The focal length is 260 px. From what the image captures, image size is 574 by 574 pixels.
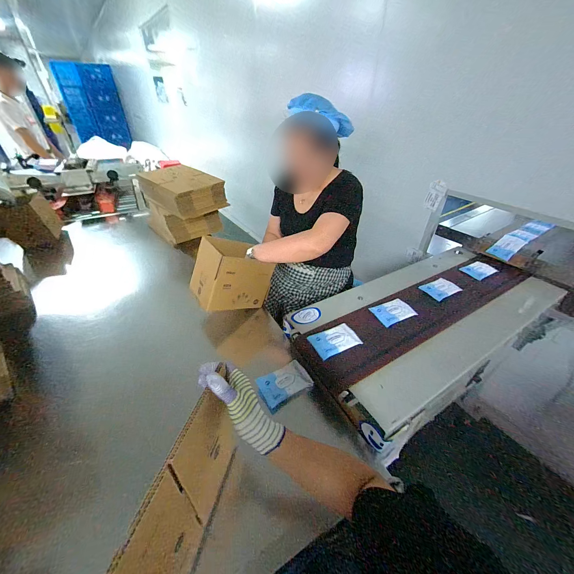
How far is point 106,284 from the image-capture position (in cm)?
217.8

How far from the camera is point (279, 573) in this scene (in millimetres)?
542

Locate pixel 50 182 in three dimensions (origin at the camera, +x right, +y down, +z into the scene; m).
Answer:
(-1.895, -0.841, 2.047)

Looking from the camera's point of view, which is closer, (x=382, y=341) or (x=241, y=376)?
(x=241, y=376)

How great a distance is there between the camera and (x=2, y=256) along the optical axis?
1342mm

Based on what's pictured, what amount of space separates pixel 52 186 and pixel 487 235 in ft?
11.533

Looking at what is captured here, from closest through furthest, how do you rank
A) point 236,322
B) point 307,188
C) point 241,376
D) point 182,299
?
point 241,376 → point 236,322 → point 307,188 → point 182,299

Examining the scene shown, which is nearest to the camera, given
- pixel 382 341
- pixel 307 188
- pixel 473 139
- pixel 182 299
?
pixel 382 341

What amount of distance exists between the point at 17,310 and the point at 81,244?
1.236 m

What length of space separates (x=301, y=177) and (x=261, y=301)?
596 millimetres

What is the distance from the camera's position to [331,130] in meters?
0.968

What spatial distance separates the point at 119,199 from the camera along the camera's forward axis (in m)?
2.167

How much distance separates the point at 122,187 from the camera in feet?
7.213

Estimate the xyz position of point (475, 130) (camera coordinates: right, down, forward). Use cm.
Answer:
(93.6, -77.7, 126.8)

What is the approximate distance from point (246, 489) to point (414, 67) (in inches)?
82.37

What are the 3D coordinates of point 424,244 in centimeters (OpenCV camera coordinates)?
(100.6, -31.0, 186.4)

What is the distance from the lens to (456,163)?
1.557m

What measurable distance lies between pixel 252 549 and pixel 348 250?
106.0 centimetres

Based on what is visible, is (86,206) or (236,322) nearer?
(236,322)

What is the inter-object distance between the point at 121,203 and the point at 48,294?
89.5cm

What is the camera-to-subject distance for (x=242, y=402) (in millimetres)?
391

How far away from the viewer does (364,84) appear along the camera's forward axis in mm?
1859
